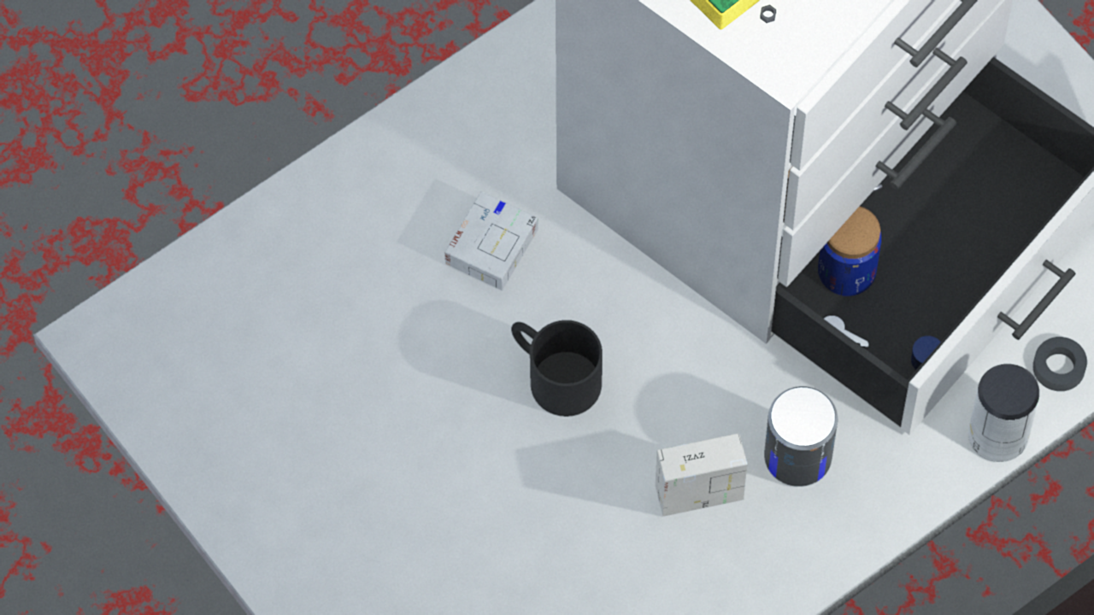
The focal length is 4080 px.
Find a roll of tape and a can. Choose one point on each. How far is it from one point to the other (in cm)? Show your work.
Roll of tape: at (1057, 378), depth ≈ 444.4 cm
Can: at (800, 436), depth ≈ 431.8 cm
Gap across the image ≈ 29.4 cm
Depth gap = 444.4 - 431.8 = 12.6 cm
Straight-line distance = sqrt(gap across the image^2 + depth gap^2) = sqrt(29.4^2 + 12.6^2) = 32.0 cm
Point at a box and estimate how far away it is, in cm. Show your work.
Position in the image: (491, 241)
Opposite edges: (471, 275), (511, 206)
Span in pixels = sqrt((511 - 471)^2 + (275 - 206)^2) = 80 px
Physical span ≈ 9.1 cm
Distance = focal length * physical span / span in pixels = 4080 * 9.1 / 80 = 464.1 cm
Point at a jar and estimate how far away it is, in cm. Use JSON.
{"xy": [851, 254], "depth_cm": 440.4}
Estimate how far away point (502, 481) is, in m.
4.417
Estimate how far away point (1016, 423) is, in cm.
432.6
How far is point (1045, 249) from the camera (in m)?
4.412
